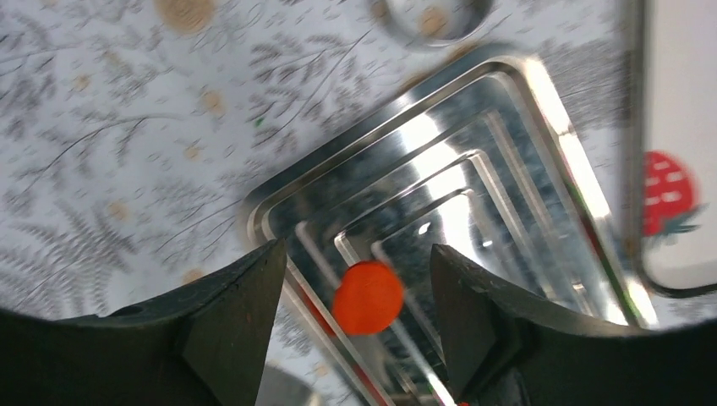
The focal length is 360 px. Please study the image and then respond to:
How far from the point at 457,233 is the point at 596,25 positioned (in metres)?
0.185

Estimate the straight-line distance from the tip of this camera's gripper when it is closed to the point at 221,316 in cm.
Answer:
7.0

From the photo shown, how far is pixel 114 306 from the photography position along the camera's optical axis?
0.304 metres

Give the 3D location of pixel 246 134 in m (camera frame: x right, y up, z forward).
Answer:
(-0.086, 0.054, 0.274)

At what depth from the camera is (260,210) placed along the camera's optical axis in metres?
0.288

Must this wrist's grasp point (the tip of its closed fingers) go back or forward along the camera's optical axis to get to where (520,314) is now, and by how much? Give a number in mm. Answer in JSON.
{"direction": "back", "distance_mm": 74}

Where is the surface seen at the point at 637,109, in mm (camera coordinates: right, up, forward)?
(215, 76, 279)

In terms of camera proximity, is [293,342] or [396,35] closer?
[396,35]

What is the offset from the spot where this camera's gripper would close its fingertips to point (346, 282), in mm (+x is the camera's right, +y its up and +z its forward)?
(-10, -44, 153)

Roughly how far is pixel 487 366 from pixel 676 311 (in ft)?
1.185

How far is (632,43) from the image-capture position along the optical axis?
0.269m

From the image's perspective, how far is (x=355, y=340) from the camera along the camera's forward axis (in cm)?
32.1

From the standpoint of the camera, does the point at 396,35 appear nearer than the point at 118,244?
Yes

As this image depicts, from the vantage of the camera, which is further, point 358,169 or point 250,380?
point 358,169

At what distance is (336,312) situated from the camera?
307mm

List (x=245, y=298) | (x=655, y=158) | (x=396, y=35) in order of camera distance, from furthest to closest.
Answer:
(x=655, y=158), (x=396, y=35), (x=245, y=298)

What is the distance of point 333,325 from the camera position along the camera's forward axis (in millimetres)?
314

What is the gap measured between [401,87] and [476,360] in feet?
0.724

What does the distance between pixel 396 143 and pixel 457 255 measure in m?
0.169

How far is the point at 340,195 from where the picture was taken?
0.288m

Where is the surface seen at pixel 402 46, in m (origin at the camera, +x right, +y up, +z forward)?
(0.031, 0.117, 0.263)

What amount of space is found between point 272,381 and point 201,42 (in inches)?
11.34

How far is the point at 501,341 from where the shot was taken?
0.075 meters

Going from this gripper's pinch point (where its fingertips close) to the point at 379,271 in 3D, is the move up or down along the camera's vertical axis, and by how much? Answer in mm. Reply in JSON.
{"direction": "down", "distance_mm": 34}

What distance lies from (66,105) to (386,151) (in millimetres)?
239

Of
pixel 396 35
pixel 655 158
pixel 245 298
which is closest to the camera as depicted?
pixel 245 298

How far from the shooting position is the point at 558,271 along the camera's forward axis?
313mm
